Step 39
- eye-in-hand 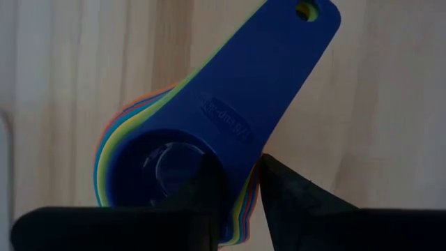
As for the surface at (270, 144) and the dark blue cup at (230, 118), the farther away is the surface at (270, 144).
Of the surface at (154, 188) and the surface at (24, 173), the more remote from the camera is the surface at (24, 173).
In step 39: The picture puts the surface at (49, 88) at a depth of 0.170 m.
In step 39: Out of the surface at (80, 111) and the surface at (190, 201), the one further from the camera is the surface at (80, 111).
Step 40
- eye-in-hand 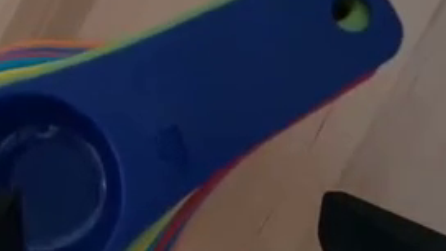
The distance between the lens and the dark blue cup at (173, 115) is 0.126 m.
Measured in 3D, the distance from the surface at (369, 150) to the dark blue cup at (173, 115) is 0.093 m.
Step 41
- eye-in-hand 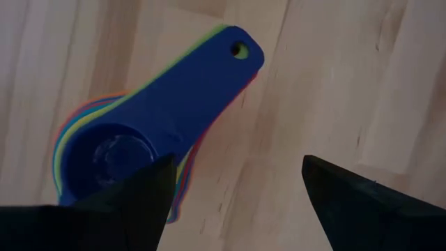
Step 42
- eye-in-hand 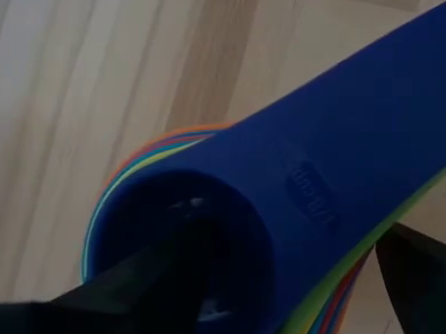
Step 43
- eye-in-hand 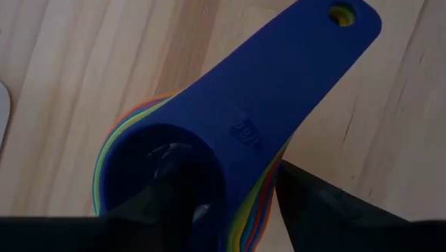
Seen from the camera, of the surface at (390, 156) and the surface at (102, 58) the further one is the surface at (102, 58).
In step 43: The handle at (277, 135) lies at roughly 0.078 m from the camera.
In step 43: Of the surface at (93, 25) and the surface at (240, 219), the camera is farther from the surface at (93, 25).
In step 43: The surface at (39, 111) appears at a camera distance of 0.181 m.
